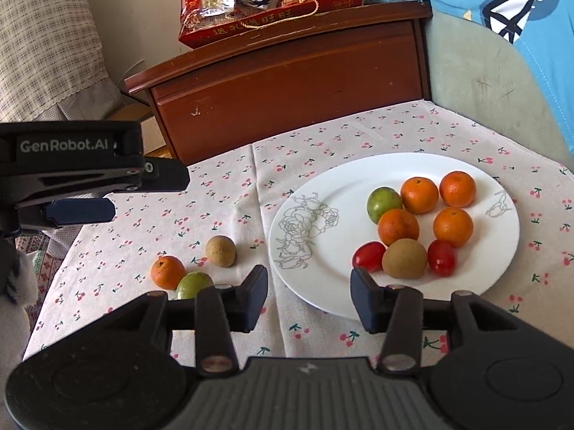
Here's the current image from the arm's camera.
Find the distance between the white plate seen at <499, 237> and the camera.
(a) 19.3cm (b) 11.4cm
(a) 19.3cm
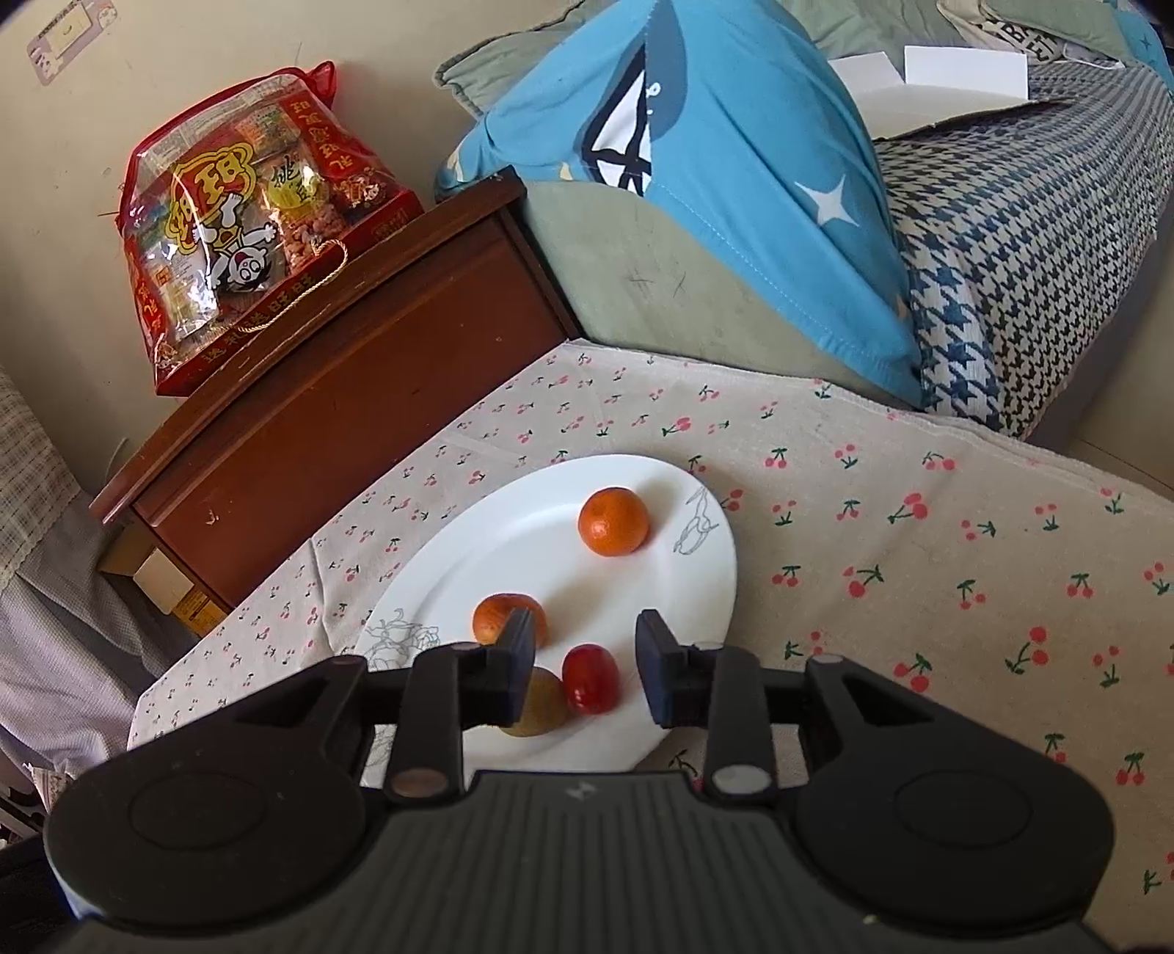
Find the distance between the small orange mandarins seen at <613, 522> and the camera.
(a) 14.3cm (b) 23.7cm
(b) 23.7cm
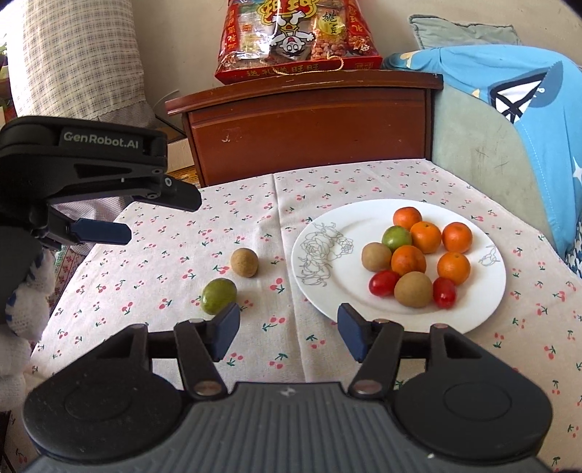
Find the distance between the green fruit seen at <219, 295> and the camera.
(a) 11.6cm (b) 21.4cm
(b) 21.4cm
